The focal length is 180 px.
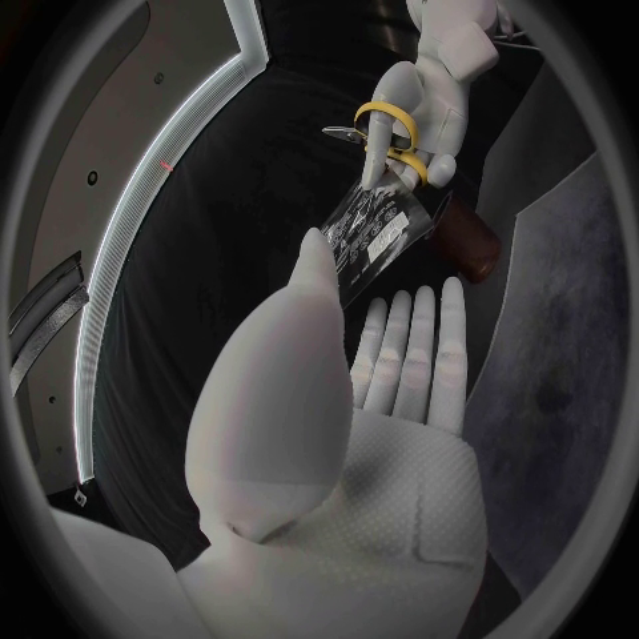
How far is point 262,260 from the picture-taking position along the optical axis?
2.324 feet

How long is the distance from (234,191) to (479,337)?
3.358ft

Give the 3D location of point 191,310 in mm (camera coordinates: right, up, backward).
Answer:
(-620, 37, -735)

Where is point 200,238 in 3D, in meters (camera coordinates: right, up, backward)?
(-0.608, 0.331, -0.761)

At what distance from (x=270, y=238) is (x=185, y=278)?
19.14 inches

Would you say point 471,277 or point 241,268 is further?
point 241,268

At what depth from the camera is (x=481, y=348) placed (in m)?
0.17

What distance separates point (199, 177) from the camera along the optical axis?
80.5 cm

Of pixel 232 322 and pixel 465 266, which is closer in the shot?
pixel 465 266

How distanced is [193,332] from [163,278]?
373mm

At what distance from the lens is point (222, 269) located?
0.73 m

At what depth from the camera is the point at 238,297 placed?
0.71 metres

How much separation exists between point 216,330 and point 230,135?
0.98m

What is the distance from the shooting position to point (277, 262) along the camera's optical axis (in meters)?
0.70

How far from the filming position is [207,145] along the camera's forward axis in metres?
0.83

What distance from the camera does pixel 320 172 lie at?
71.6 centimetres

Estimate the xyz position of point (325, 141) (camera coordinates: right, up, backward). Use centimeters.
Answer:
(2.7, 71.3, -73.0)

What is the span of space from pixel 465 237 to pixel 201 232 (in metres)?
1.03

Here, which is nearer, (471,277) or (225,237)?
(471,277)

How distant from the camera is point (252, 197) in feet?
2.45

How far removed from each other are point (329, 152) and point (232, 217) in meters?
0.53
